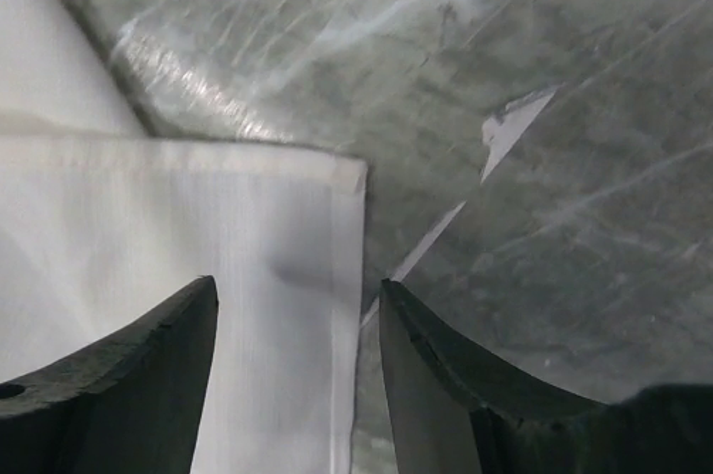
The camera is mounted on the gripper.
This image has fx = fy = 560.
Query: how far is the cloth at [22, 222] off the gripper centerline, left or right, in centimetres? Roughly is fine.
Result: 9 to the left
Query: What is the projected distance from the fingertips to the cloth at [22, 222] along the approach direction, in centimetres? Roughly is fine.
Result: 4
